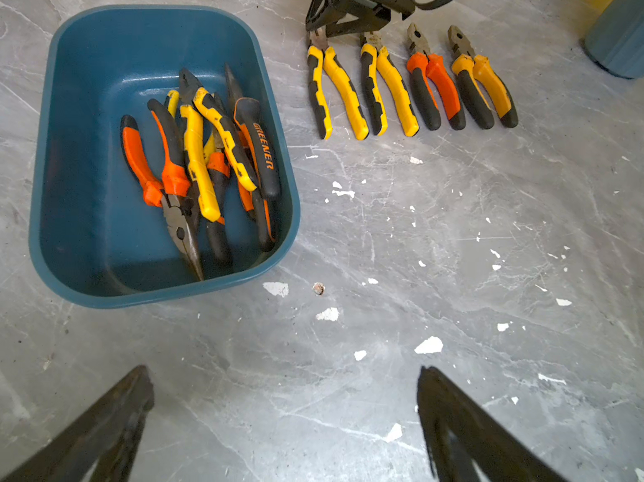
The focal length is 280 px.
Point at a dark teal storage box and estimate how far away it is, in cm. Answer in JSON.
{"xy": [104, 255], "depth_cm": 22.1}
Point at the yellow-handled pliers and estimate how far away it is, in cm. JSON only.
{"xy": [322, 56], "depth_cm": 33.1}
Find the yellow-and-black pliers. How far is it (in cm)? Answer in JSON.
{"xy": [469, 67], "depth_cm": 36.2}
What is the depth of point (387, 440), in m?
0.207
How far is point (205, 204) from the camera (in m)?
0.210
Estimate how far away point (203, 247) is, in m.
0.238
